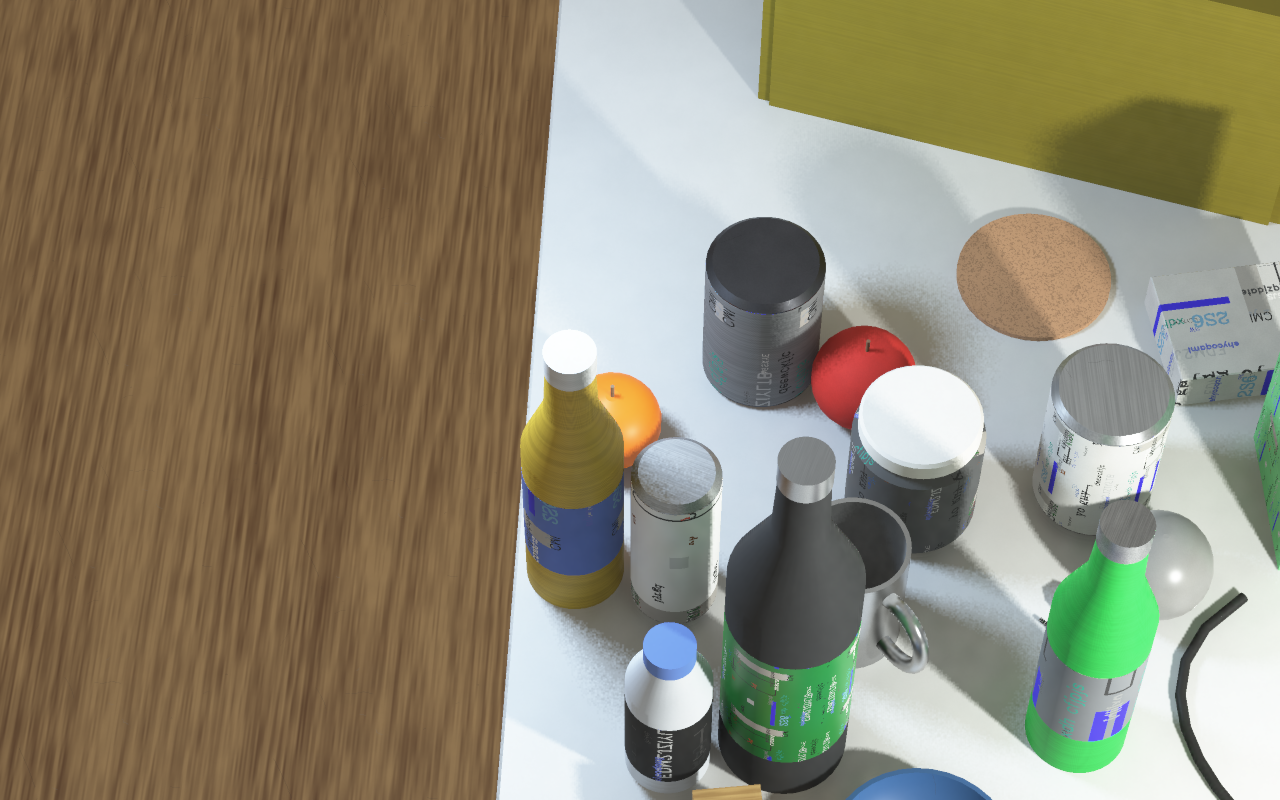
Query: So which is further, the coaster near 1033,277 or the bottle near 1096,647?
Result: The coaster.
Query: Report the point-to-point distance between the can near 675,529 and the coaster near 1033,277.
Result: Approx. 0.37 meters.
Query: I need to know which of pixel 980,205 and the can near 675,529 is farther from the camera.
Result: Pixel 980,205.
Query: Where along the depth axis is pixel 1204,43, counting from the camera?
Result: Approx. 1.91 meters.
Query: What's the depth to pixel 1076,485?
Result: Approx. 1.85 meters.
